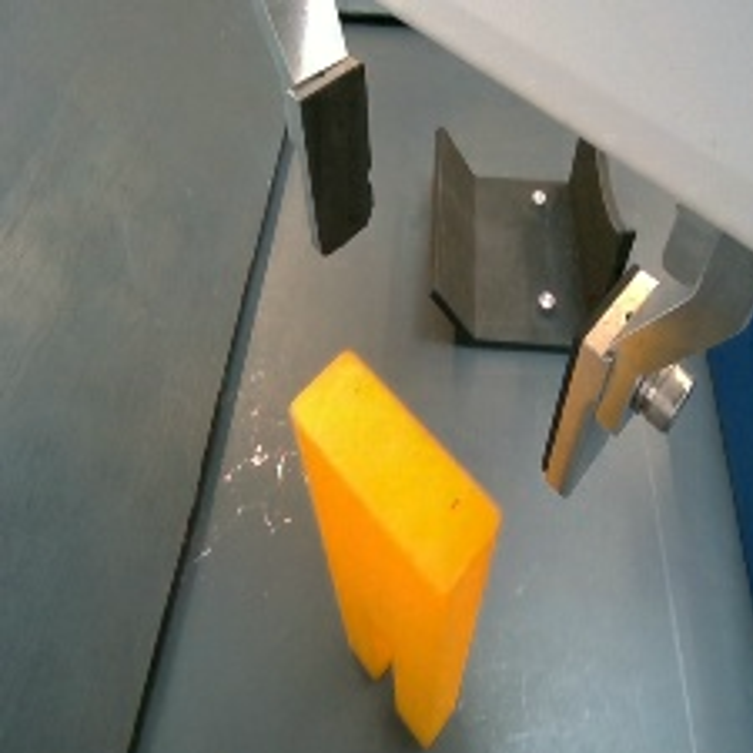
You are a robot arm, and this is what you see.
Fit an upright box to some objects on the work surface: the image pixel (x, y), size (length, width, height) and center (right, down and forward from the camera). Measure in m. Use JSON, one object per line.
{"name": "orange plastic block", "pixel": [409, 537], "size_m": [0.054, 0.024, 0.150], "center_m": [0.008, 0.066, 0.177]}

